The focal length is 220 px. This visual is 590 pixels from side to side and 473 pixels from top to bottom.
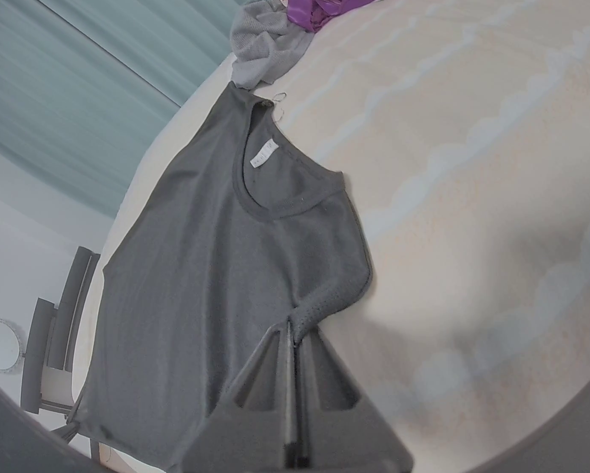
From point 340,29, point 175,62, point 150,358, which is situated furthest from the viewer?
point 175,62

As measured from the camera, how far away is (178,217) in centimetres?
27.6

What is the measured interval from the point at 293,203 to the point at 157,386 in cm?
21.2

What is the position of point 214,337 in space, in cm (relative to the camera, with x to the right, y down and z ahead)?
(-5.6, 7.3, 14.5)

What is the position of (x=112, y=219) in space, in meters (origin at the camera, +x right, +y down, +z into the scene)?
(-2.119, -0.148, 2.087)

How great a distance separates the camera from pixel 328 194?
0.432 feet

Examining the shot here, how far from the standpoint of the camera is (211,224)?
0.690ft

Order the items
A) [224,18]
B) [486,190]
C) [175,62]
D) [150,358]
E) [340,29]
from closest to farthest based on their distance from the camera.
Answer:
1. [486,190]
2. [150,358]
3. [340,29]
4. [224,18]
5. [175,62]

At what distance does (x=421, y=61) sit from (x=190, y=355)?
0.976 feet

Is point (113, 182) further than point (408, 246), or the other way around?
point (113, 182)

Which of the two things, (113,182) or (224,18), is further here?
(113,182)

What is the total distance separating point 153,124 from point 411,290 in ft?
6.310

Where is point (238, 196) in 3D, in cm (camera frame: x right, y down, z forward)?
(-5.1, -3.6, 19.3)

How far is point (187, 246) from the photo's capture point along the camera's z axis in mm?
224

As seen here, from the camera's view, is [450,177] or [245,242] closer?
[450,177]

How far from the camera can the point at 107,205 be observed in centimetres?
196.3

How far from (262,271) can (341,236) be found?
5.6cm

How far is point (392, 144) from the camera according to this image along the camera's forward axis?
12.1 cm

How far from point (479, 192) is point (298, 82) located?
0.236 meters

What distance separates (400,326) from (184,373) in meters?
0.168

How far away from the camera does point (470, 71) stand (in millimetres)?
97

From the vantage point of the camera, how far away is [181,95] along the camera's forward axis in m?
1.236

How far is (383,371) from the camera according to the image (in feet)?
0.281
